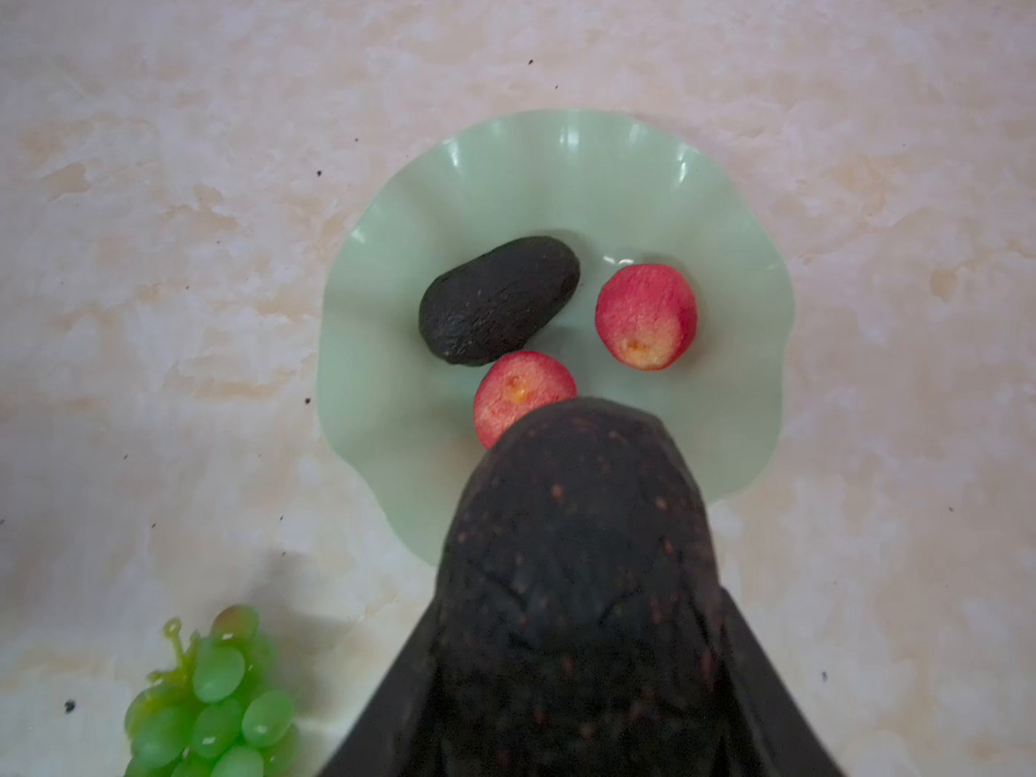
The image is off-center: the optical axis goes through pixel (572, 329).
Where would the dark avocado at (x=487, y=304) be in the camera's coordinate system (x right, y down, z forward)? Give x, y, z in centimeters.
(-4.4, -1.6, 25.4)

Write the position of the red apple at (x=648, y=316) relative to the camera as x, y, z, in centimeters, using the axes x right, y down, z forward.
(3.7, -1.0, 24.3)

